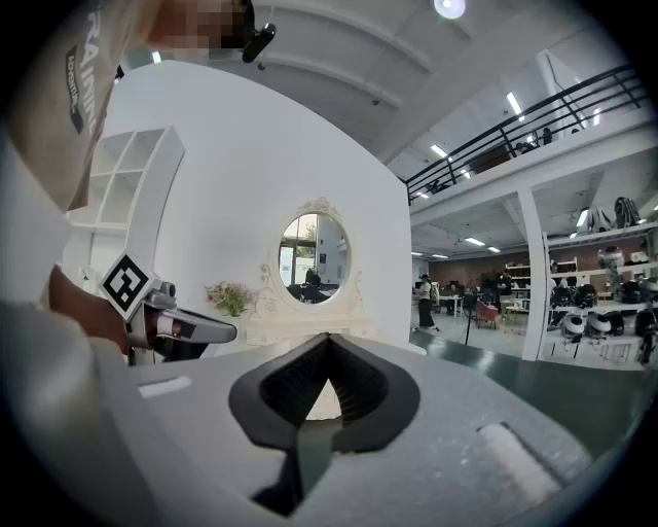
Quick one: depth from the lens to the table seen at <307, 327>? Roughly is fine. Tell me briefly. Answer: Looks like 75 centimeters.
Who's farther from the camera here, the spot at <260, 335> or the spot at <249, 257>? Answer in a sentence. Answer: My answer is the spot at <249, 257>.
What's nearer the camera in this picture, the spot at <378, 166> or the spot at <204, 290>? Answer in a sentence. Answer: The spot at <204, 290> sits closer.
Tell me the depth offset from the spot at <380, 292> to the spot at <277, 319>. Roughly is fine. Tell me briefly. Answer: -26 centimeters.
